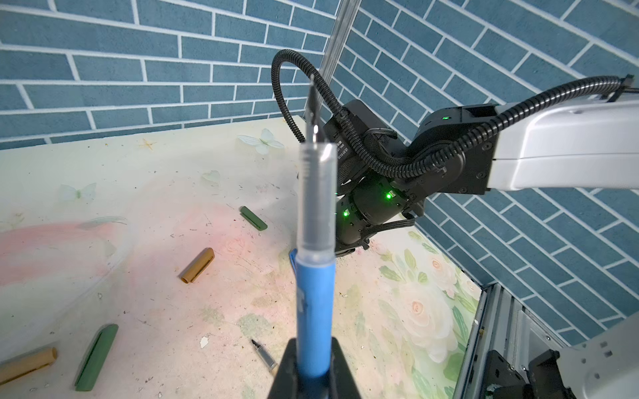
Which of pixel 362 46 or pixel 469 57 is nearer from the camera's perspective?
pixel 469 57

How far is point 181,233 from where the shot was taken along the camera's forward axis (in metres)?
0.36

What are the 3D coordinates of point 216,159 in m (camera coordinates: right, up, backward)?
(-0.204, 0.118, -0.483)

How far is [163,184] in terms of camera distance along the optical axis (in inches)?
15.78

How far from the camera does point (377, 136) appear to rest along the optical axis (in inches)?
8.47

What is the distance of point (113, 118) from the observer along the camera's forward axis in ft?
1.35

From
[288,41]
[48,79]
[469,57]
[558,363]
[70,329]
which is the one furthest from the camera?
[288,41]

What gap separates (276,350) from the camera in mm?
309

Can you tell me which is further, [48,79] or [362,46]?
[362,46]

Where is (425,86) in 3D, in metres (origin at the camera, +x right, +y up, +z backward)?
(0.277, 0.297, -0.542)

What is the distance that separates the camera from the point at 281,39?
20.86 inches

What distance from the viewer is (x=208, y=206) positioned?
0.41 metres

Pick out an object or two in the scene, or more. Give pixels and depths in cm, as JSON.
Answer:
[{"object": "blue pen", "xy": [315, 304], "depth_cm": 6.5}]

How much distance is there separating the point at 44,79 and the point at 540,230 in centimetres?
93.2

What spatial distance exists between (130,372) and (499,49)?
2.492 ft

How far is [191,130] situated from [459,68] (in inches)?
23.91

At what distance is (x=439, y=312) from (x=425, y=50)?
54.6 centimetres

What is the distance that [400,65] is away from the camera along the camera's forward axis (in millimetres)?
561
